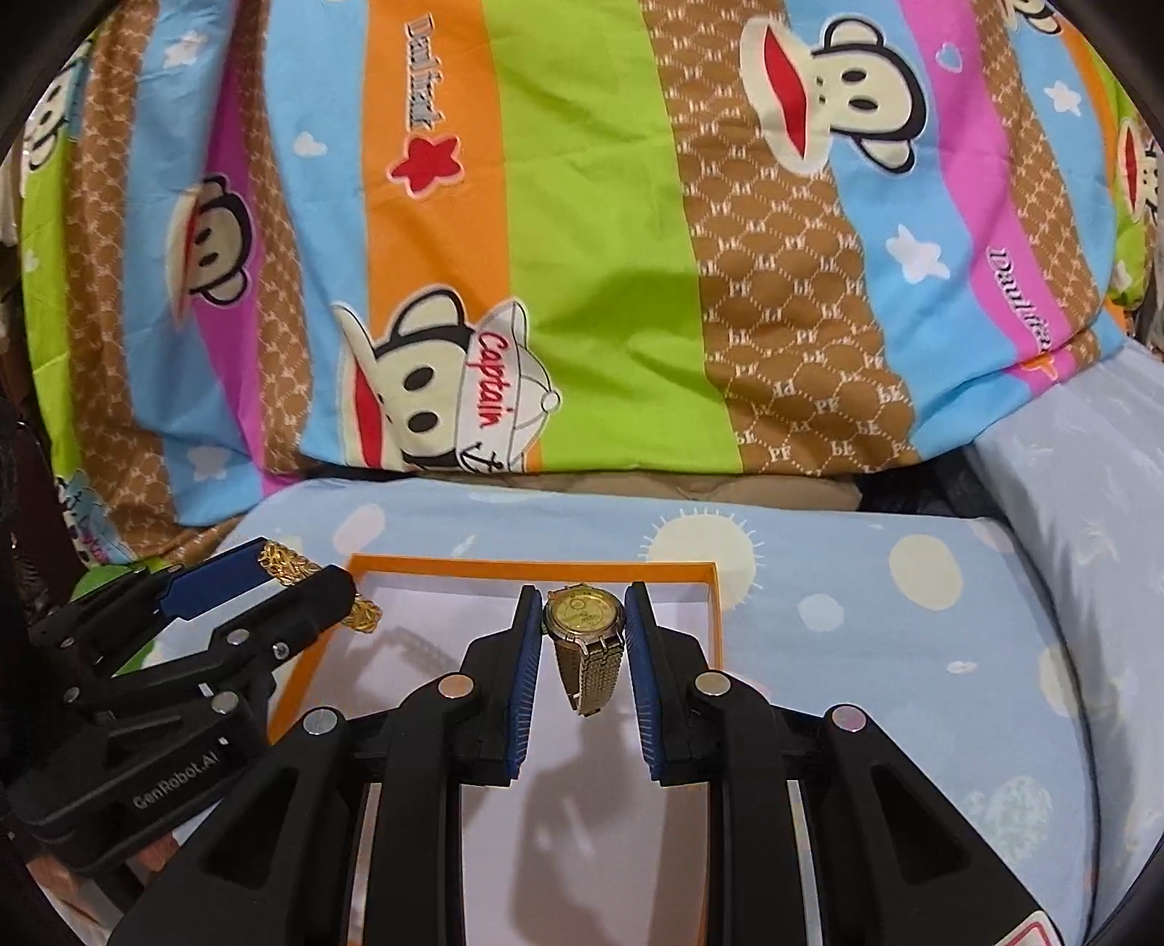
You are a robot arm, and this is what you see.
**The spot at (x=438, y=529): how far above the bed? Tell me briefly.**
Its height is 0.0 in.

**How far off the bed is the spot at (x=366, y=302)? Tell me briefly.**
It's 4.8 in up.

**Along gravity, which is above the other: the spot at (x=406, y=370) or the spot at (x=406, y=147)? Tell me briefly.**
The spot at (x=406, y=147) is higher.

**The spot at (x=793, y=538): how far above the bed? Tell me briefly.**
It's 0.0 in up.

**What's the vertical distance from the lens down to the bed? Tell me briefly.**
The camera is at 7.9 in.

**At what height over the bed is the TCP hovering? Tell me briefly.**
I'd estimate 3.4 in.

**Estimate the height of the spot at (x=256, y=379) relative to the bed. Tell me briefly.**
It's 2.7 in up.

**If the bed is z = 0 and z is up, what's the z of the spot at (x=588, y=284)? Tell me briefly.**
It's 3.8 in up.

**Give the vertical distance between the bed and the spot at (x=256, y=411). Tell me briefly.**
Its height is 1.4 in.

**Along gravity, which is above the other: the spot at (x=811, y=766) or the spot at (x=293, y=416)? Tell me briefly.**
The spot at (x=811, y=766) is higher.

